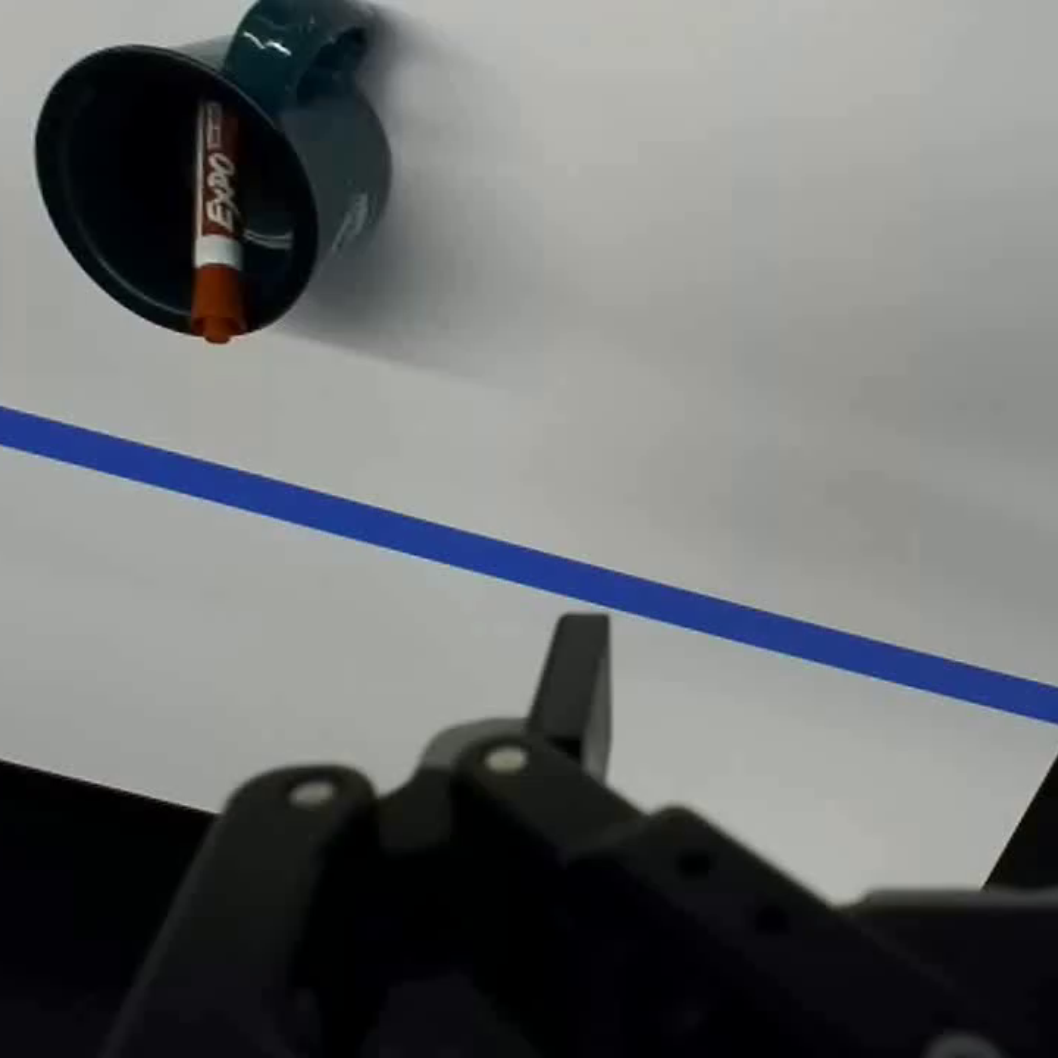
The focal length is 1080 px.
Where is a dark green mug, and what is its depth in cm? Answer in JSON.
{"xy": [276, 71], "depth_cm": 37.6}
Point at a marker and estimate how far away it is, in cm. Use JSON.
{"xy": [218, 321], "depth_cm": 39.6}
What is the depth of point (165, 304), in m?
0.413
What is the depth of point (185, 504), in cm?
56.7
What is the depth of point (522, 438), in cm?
52.6
